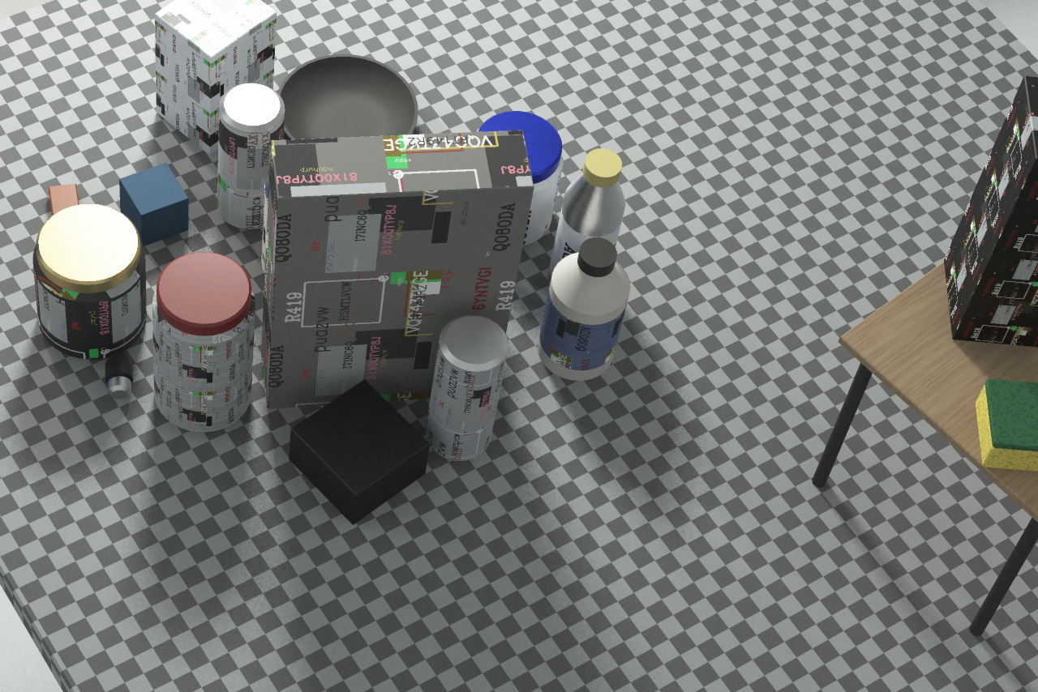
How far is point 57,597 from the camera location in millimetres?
1735

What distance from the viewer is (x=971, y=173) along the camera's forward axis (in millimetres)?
2093

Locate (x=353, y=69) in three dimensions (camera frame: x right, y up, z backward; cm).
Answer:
(-14.8, 24.7, -205.6)

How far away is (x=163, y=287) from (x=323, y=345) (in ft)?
0.452

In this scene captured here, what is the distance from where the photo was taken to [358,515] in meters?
1.795

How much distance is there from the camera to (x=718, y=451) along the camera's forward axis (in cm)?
188.3

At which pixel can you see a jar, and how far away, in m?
(203,341), 1.731 m

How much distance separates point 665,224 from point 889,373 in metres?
0.365

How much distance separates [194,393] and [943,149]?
2.453 feet

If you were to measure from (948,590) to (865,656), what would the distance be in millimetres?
97

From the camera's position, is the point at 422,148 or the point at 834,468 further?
the point at 834,468

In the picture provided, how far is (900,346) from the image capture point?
1.722 meters

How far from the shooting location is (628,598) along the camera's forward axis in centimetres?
179.3

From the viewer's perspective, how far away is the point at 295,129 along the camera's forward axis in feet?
6.614

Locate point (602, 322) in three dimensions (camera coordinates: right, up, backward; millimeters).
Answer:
(67, 18, -1845)

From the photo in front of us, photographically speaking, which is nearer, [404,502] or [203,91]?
[404,502]

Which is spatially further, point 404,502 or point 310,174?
point 404,502

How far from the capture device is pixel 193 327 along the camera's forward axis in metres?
1.720
